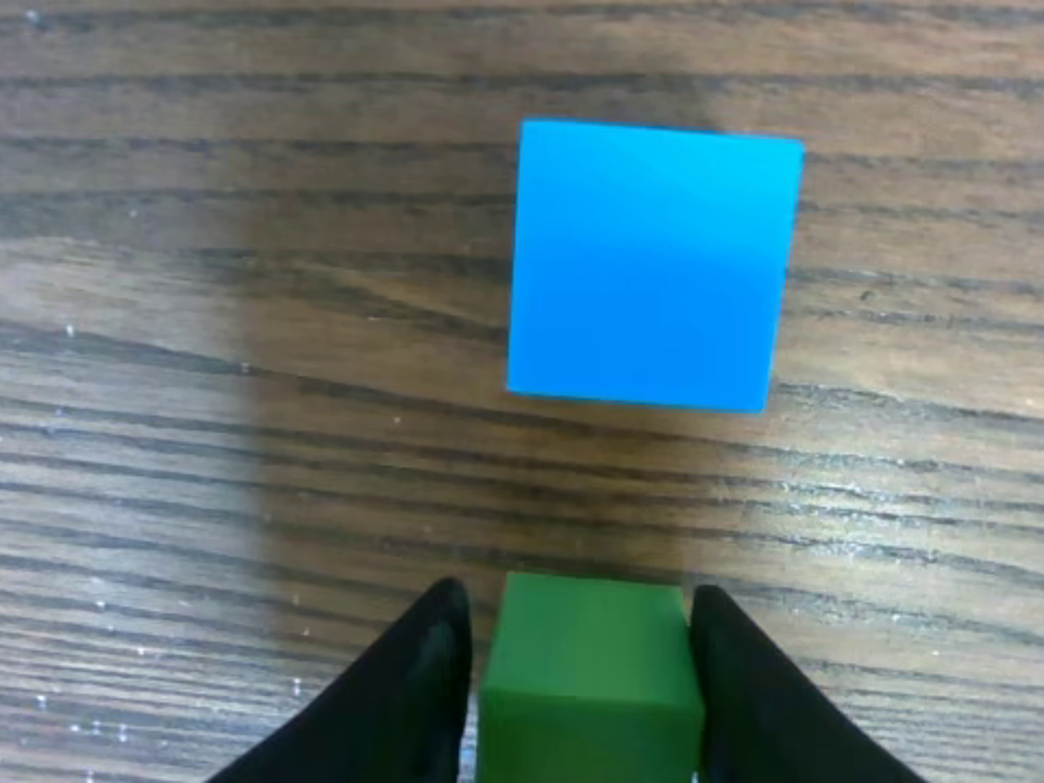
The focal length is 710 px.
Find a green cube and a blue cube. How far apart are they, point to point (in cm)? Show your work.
Green cube: at (588, 692), depth ≈ 7.5 cm
Blue cube: at (655, 207), depth ≈ 6.8 cm
Gap across the image ≈ 5.0 cm
Depth gap = 7.5 − 6.8 = 0.7 cm
Distance = √(gap across the image² + depth gap²) = √(5.0² + 0.7²) = 5.0 cm
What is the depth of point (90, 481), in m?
0.107
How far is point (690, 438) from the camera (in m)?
0.102
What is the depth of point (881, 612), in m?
0.108
